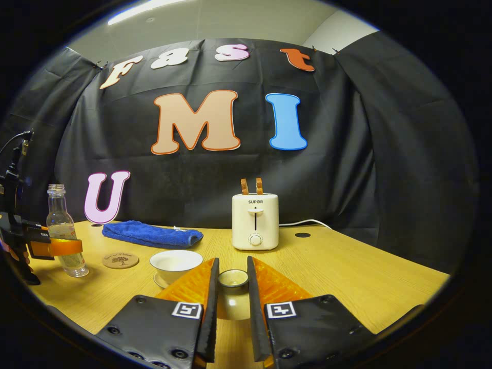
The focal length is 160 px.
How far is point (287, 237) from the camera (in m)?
0.554
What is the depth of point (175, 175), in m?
0.686
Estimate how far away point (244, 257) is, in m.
0.392
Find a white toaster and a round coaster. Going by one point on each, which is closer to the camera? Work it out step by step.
White toaster: pixel (254, 210), depth ≈ 42.1 cm
Round coaster: pixel (120, 260), depth ≈ 28.6 cm
Depths: 28.6 < 42.1
Closer: round coaster
